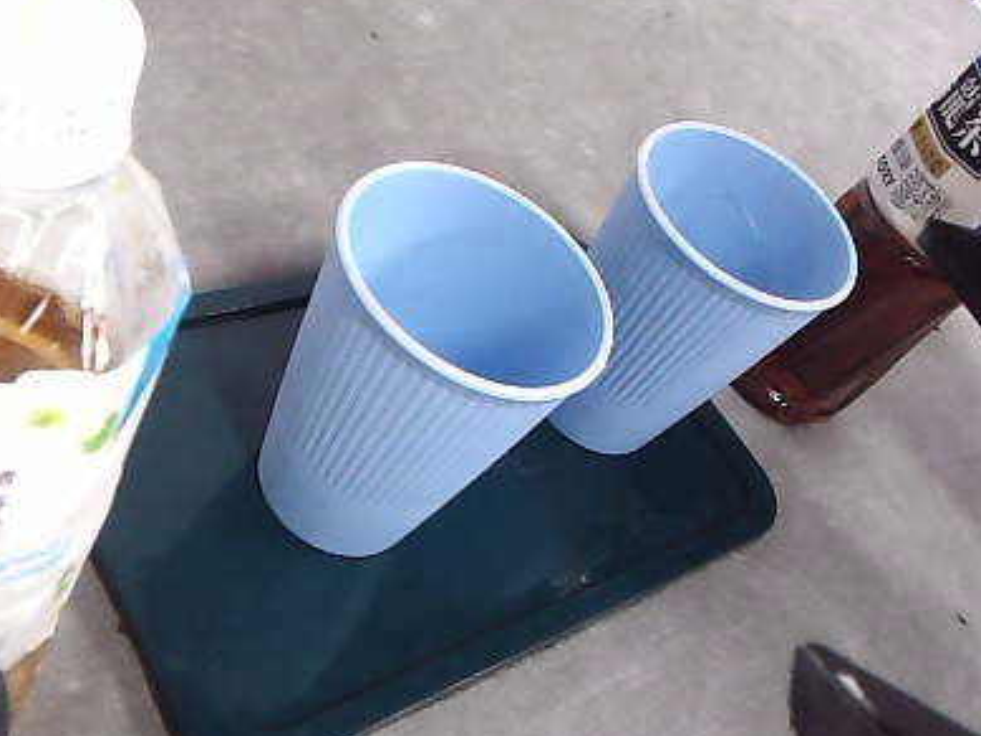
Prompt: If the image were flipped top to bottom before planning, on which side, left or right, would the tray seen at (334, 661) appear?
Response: Left.

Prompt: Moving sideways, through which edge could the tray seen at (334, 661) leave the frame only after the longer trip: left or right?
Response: Right.

